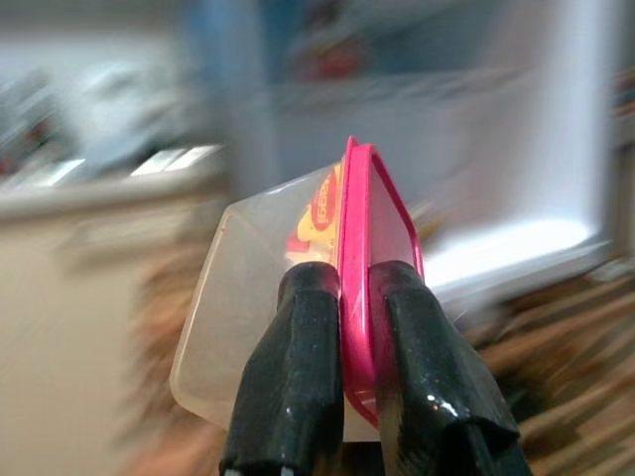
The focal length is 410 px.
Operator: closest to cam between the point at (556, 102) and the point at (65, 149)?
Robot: The point at (556, 102)
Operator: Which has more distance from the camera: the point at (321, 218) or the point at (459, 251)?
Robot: The point at (459, 251)
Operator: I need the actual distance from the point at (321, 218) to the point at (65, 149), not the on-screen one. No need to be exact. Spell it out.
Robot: Thirty-nine inches
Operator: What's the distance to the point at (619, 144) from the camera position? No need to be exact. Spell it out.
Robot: Seventeen inches
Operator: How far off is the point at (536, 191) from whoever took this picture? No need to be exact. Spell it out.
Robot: Twenty-one inches
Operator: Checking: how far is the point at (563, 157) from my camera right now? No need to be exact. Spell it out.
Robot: Twenty inches
